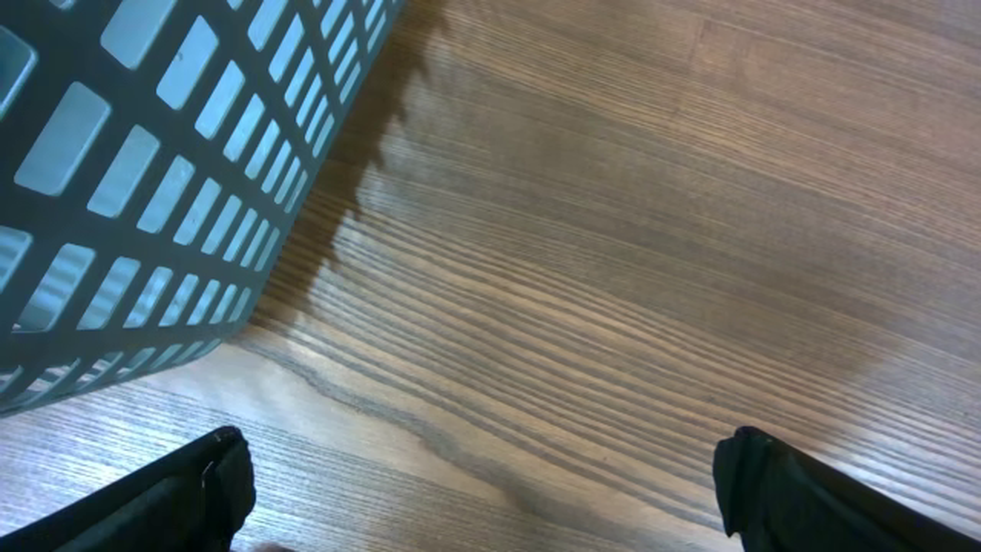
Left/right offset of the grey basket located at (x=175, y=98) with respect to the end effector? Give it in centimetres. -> 9.5 cm left
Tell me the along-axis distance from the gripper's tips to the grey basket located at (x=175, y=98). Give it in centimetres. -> Approximately 8.6 cm
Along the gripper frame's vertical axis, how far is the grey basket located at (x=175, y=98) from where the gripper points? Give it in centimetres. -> 5.5 cm up
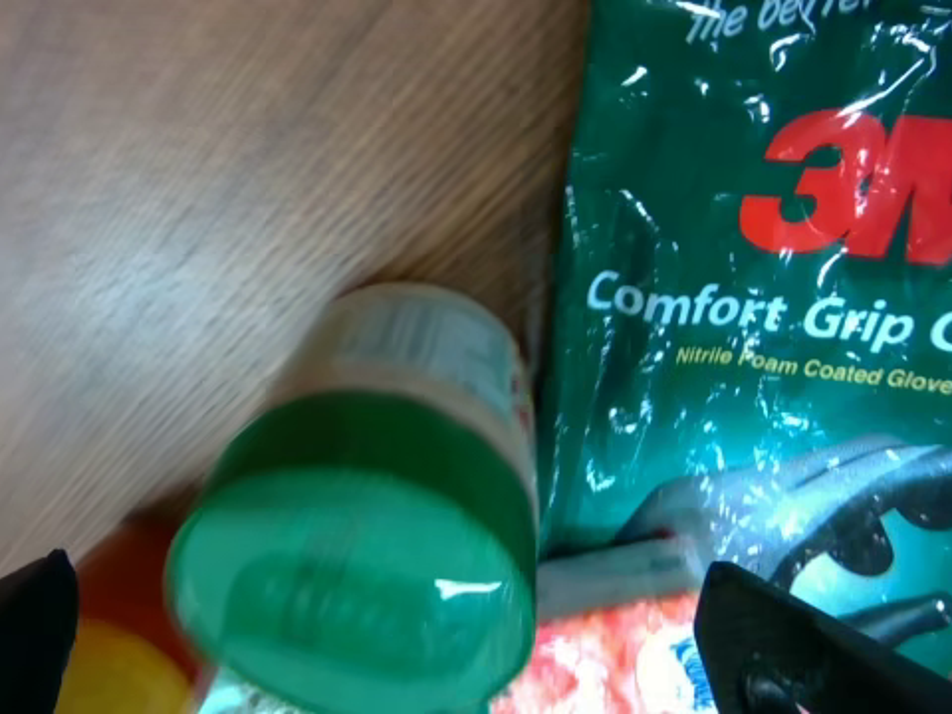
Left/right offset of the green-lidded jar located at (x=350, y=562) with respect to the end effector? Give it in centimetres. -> 0.6 cm left
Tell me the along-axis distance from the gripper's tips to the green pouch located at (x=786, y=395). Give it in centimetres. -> Approximately 6.6 cm
